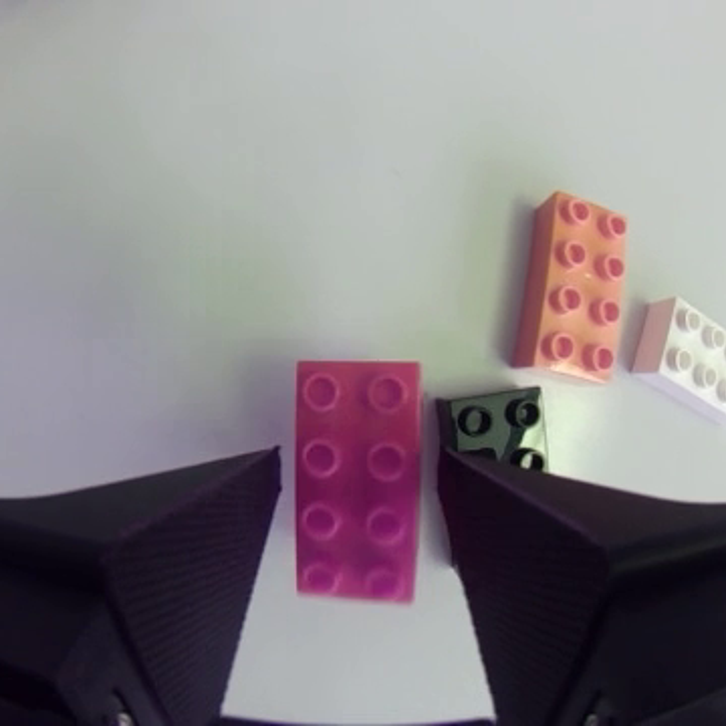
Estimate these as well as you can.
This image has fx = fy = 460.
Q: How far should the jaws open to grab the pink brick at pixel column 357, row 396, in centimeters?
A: 3.6 centimeters
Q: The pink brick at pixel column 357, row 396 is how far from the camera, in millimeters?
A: 133 millimeters
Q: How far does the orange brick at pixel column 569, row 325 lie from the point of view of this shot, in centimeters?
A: 14.1 centimeters
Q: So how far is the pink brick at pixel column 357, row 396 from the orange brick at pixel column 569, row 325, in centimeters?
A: 7.3 centimeters
